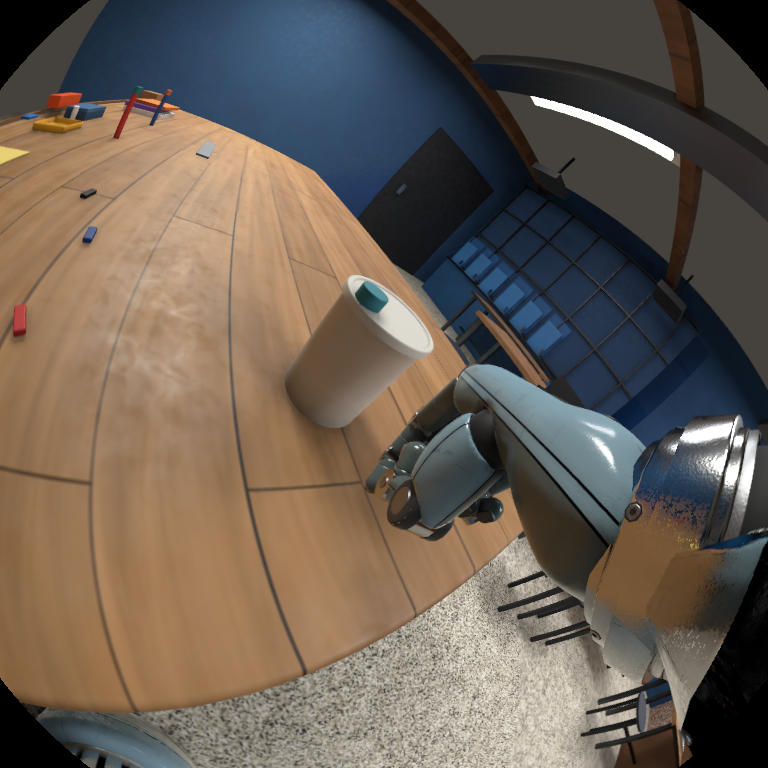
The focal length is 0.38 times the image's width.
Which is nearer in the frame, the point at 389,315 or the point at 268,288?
the point at 389,315

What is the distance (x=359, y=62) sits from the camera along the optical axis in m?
2.095

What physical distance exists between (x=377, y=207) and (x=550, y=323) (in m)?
3.248

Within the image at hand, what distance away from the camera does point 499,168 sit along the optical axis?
408.8 cm

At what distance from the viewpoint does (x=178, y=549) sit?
0.435 feet

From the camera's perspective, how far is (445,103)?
2.877m

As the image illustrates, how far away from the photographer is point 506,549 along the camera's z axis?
68.18 inches

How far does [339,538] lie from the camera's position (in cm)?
22.2

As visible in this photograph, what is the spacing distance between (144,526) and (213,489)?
61mm

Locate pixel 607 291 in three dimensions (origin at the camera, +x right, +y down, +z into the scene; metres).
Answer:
(3.167, -1.311, 3.137)

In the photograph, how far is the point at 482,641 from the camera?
1048mm

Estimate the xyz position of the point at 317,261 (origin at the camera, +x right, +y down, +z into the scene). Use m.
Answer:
(-0.146, -0.269, 0.591)

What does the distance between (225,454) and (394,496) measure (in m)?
0.151

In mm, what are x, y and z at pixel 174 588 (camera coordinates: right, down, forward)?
(-128, 125, 114)

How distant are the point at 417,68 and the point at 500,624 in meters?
5.904

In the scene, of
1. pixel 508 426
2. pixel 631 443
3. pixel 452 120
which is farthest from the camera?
pixel 452 120

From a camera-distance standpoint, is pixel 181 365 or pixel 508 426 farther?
pixel 181 365

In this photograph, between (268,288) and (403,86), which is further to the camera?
(403,86)

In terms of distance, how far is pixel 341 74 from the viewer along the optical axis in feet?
7.206

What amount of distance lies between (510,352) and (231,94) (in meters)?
4.393

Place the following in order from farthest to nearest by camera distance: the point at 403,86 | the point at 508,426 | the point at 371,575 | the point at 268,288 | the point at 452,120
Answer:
the point at 452,120 > the point at 403,86 > the point at 268,288 > the point at 371,575 > the point at 508,426

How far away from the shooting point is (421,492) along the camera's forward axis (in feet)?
0.359

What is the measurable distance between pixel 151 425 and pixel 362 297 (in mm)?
194
